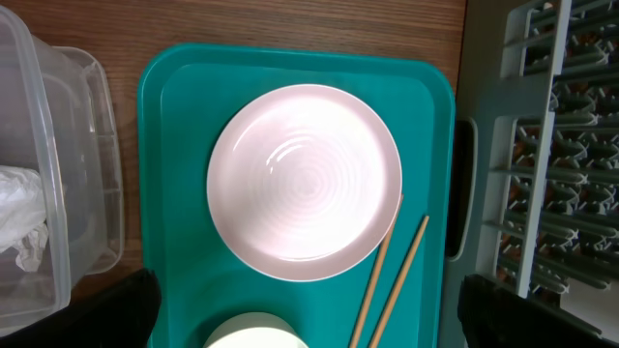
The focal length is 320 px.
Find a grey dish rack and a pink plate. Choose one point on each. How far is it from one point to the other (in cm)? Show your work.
Grey dish rack: pixel (534, 240), depth ≈ 26.1 cm
Pink plate: pixel (304, 178), depth ≈ 30.8 cm
Offset in the image plane ≈ 20.1 cm
Depth offset = 30.8 - 26.1 = 4.7 cm
Distance = sqrt(offset in the image plane^2 + depth offset^2) = sqrt(20.1^2 + 4.7^2) = 20.6 cm
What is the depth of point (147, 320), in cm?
9.0
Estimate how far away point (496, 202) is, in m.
0.299
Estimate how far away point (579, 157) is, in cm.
35.2
